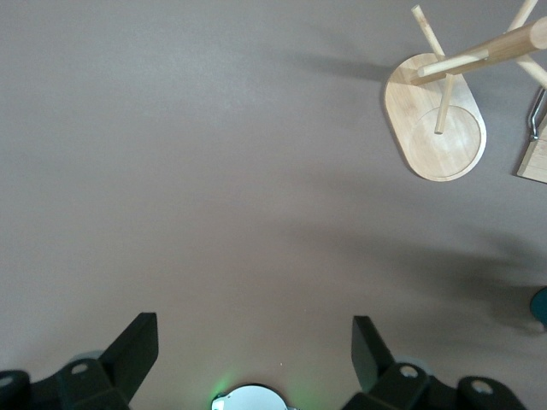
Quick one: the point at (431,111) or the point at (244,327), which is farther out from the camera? the point at (244,327)
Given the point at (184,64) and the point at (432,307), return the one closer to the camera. the point at (184,64)
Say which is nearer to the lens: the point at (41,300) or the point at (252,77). the point at (252,77)
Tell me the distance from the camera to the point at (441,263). approximately 626 mm
